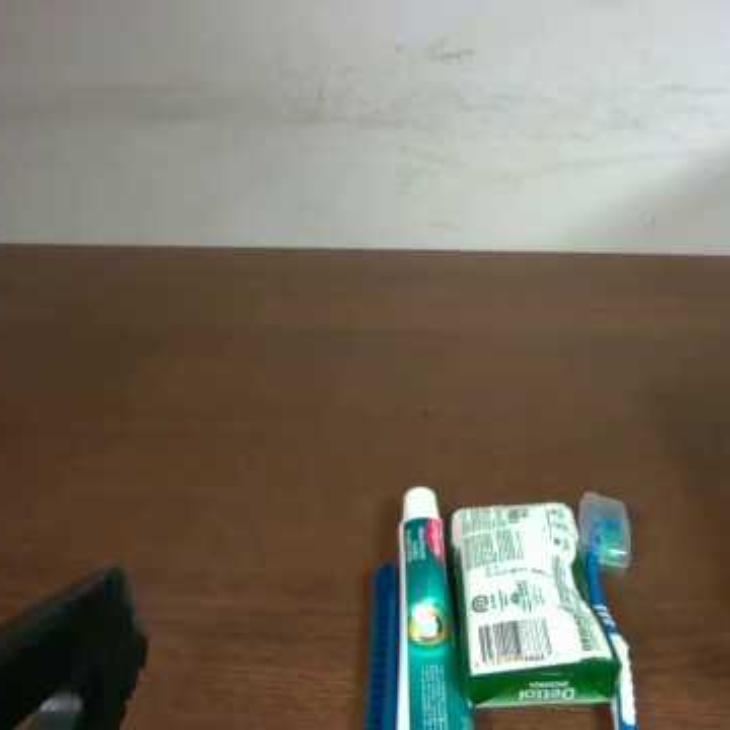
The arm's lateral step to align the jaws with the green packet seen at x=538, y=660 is 28 mm right.
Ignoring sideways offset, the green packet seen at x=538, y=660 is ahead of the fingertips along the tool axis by 93 mm.
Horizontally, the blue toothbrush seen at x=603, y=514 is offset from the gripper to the right.
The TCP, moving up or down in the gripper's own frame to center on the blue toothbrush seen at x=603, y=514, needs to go 133 mm down.
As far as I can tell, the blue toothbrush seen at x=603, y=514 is 320 mm from the camera.
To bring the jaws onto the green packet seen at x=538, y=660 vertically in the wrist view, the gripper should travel 124 mm down.
